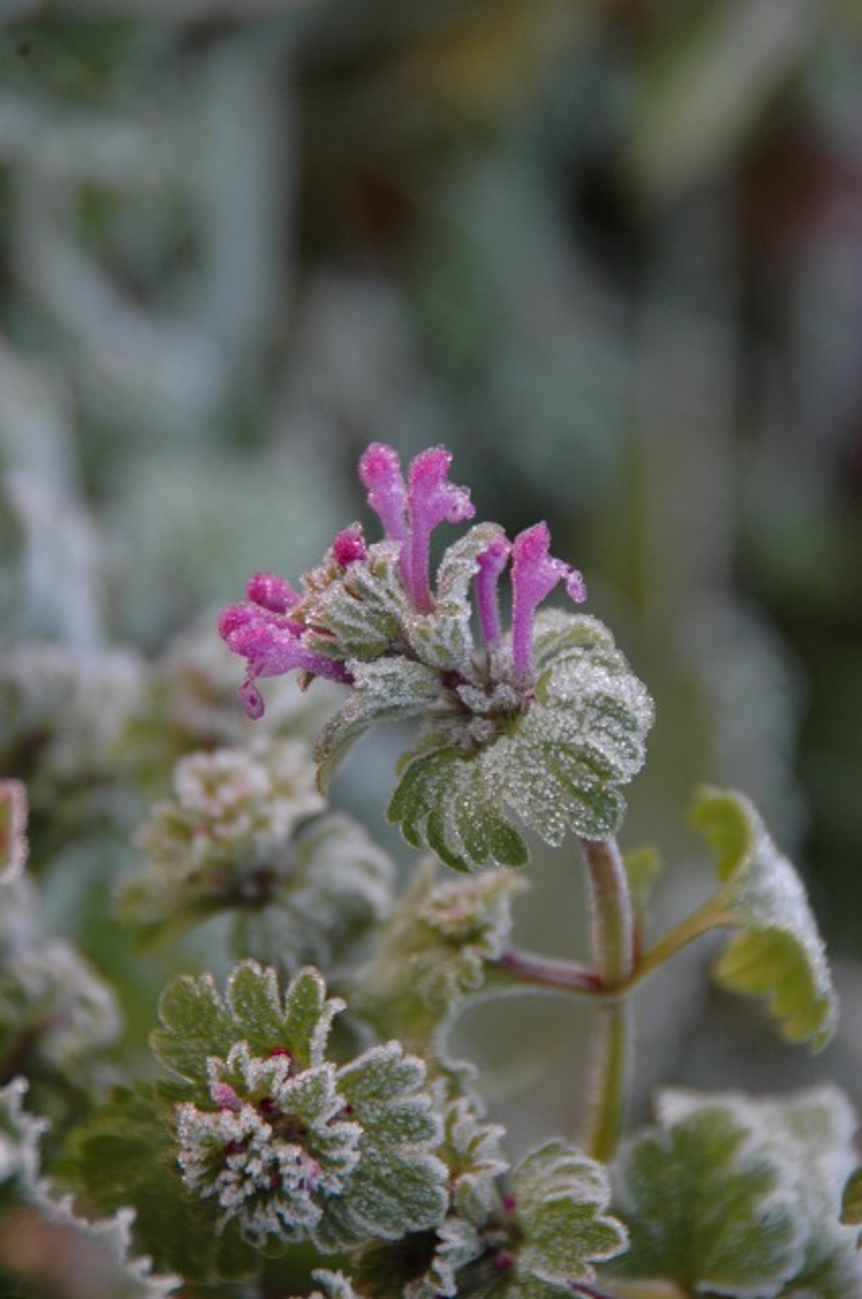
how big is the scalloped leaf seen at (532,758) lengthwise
1.8 cm

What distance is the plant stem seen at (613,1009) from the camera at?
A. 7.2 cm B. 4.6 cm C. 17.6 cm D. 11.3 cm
C

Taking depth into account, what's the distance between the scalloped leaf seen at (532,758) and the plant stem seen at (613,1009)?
2.9 cm

